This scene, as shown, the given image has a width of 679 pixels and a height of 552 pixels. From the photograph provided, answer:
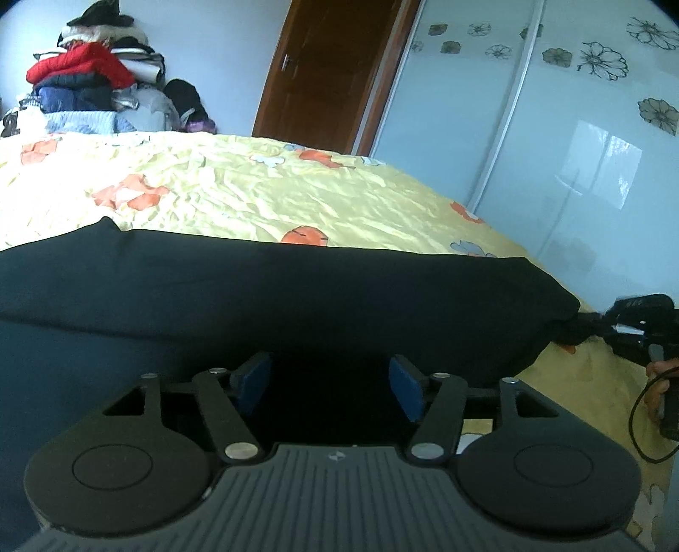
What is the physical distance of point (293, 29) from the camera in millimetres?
1724

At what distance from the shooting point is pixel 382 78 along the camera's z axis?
1.342 metres

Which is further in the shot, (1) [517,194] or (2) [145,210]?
(1) [517,194]

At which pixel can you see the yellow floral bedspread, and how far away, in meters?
(254, 187), 0.378 meters

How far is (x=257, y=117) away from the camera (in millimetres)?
2098

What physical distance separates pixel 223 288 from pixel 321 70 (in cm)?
246.7

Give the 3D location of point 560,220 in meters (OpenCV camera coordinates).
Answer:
(0.618, -0.180, 0.696)

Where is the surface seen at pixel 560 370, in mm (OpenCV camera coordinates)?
(206, 77, 229)

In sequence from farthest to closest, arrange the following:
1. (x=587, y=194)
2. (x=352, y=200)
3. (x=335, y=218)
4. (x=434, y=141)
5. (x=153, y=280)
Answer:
(x=434, y=141)
(x=587, y=194)
(x=352, y=200)
(x=335, y=218)
(x=153, y=280)

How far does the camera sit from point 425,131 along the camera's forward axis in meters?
1.160

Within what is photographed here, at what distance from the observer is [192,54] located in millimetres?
1583

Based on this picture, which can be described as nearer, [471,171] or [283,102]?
[471,171]

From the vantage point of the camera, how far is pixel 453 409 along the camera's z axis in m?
0.076

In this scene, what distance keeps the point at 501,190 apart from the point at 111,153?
1.009 m

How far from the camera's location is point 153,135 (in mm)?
499

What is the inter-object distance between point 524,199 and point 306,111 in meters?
1.940

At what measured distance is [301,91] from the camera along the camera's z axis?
2.067m

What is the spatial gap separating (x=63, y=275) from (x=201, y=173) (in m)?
0.277

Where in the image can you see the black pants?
[276,289]
